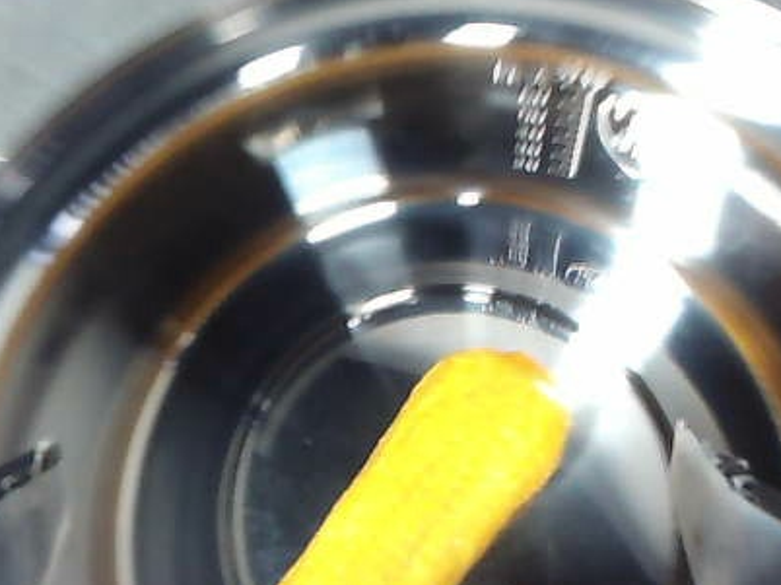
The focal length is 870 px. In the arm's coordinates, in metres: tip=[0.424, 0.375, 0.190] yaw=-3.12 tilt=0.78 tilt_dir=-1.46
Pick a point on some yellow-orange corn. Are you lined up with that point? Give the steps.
Yellow-orange corn: pixel (399, 564)
Spot straight below the gripper: (401, 542)
Error right in the image ≈ -0.001 m
Error up in the image ≈ -0.005 m
Image right, in the arm's axes = (cos(yaw), sin(yaw)) = (cos(-3.12), sin(-3.12)) = (-1.000, -0.022)
Image up, in the arm's axes = (-sin(yaw), cos(yaw)) = (0.022, -1.000)
Move = error right · image right + error up · image up = -0.001 · (-1.000, -0.022) + (-0.005) · (0.022, -1.000) = (0.001, 0.005) m
Goal = tip + move = (0.424, 0.375) + (0.001, 0.005) = (0.425, 0.380) m
Distance to move = √(0.001² + 0.005²) = 0.005 m
Lined up (within 0.02 m)? 0.005 < 0.02, so yes
